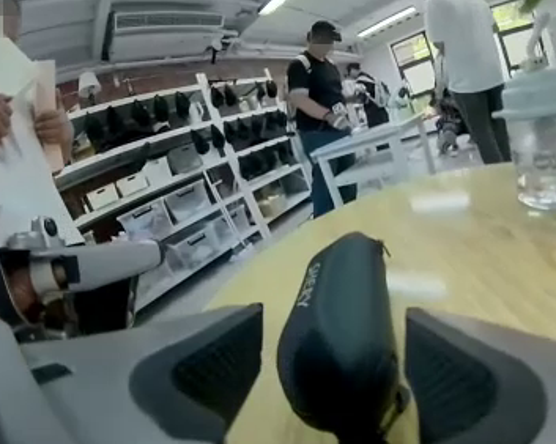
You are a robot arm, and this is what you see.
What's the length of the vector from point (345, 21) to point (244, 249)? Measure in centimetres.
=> 454.6
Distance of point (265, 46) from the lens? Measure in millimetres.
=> 3266
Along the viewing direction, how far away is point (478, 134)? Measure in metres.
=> 1.220
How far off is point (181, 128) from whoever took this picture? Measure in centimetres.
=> 240.8
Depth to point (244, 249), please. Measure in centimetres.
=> 287.4
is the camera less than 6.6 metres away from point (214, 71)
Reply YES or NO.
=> YES
